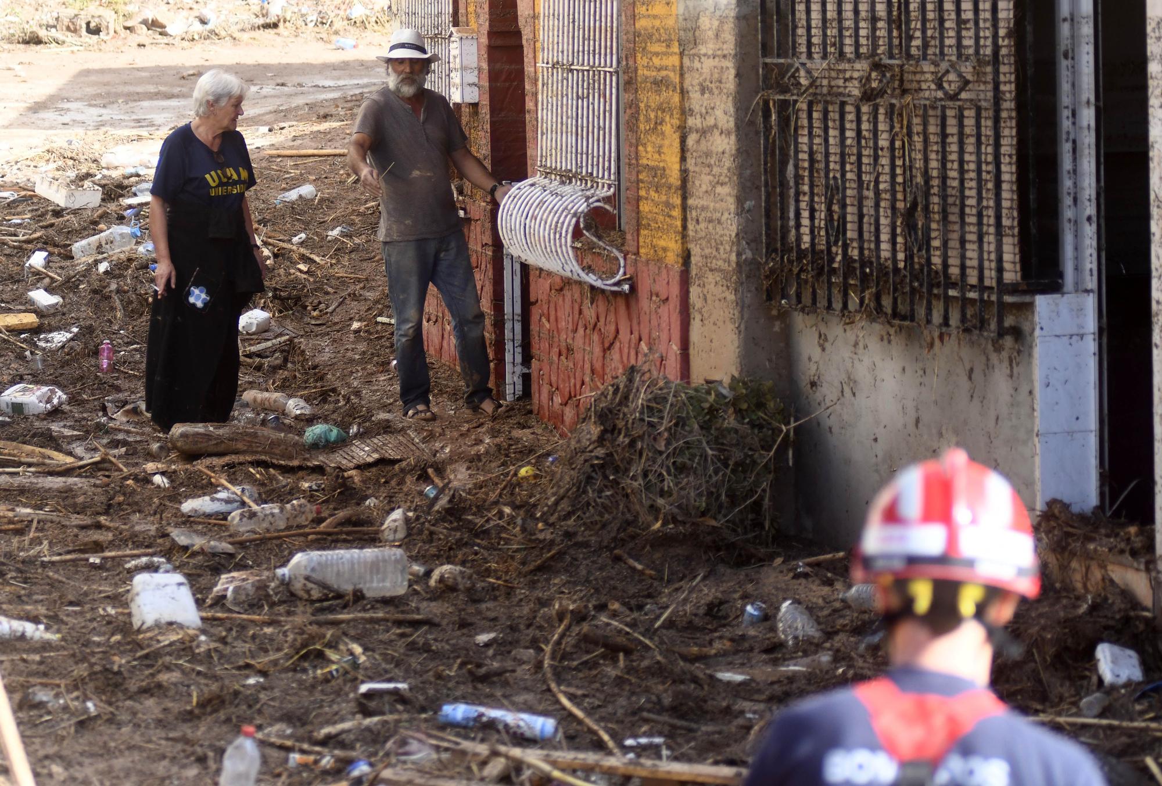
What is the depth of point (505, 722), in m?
8.734
